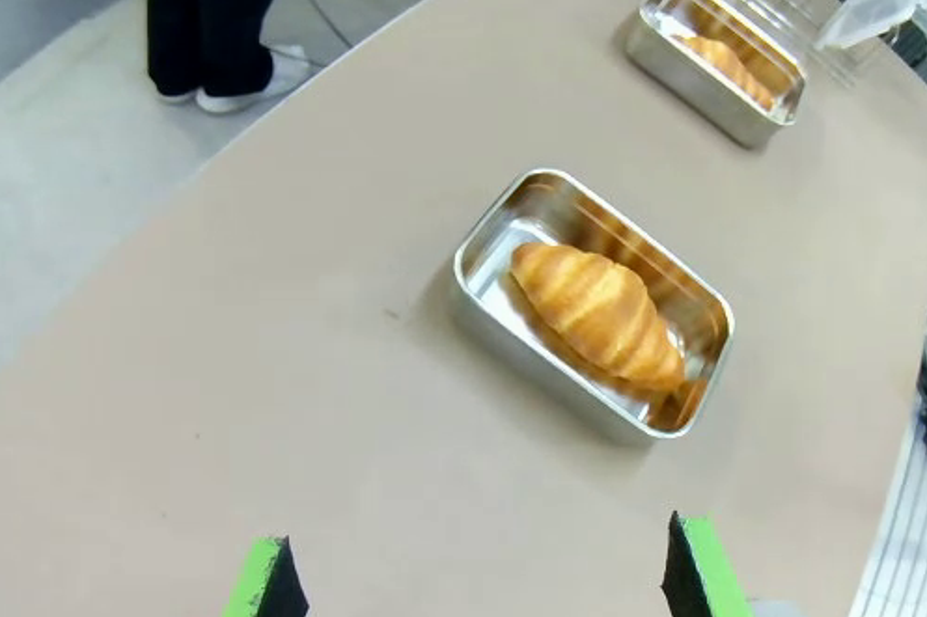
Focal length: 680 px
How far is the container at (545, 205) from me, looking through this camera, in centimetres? around 46.7 cm
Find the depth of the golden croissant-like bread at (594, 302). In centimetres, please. around 43.9 cm
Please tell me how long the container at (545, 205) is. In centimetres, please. around 19.1 cm
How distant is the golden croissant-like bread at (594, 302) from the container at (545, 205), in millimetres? around 80 mm
